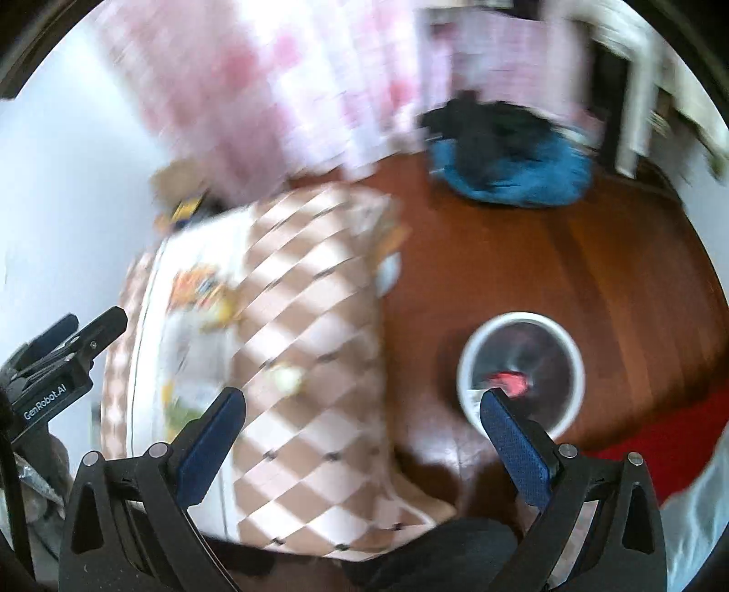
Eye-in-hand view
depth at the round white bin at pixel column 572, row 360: 41.5 cm
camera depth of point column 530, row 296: 75.5 cm
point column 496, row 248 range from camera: 84.0 cm
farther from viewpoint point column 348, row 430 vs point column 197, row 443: Point column 348, row 430
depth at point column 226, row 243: 45.4 cm
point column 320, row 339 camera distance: 34.6 cm
